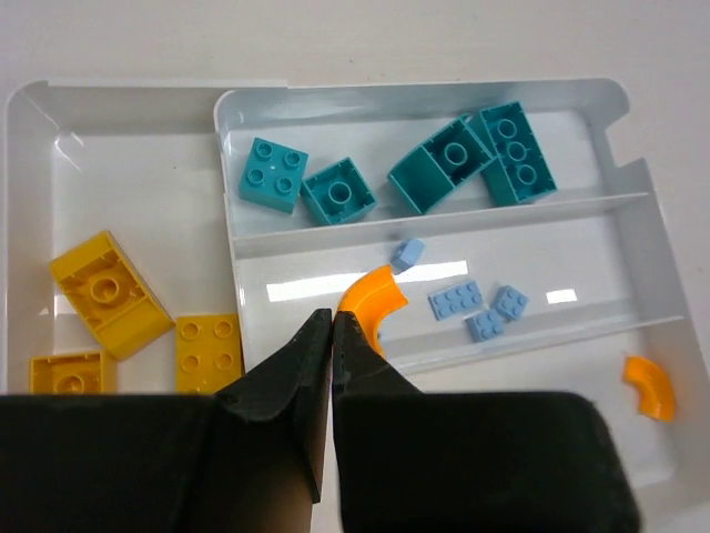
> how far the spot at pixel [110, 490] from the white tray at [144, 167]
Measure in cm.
That's roughly 25.4 centimeters.
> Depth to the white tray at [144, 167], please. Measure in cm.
Roughly 24.7 centimeters from the viewpoint.
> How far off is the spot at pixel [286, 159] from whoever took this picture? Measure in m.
Around 0.240 meters.
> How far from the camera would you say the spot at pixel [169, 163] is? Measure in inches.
9.9 inches or so.
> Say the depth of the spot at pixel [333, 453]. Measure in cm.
Maybe 23.8 centimeters.
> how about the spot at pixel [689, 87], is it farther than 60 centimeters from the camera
nope
